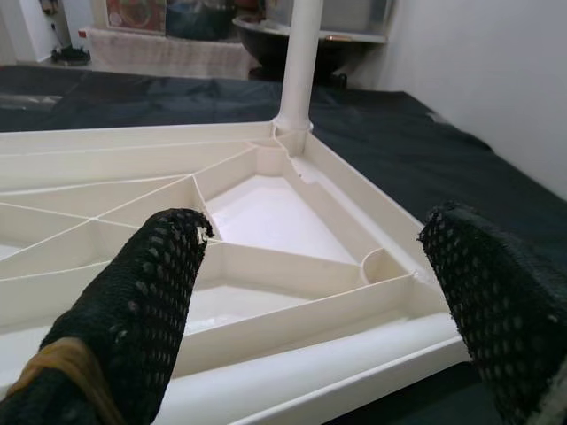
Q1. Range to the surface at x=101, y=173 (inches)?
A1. About 14.3 inches

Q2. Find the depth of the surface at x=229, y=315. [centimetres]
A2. About 23.6 centimetres

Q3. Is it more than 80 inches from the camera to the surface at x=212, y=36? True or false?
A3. False

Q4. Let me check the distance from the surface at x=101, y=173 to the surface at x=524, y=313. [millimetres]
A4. About 382 millimetres

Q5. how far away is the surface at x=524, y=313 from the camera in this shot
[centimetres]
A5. About 6.2 centimetres

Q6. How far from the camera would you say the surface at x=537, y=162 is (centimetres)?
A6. About 53.3 centimetres

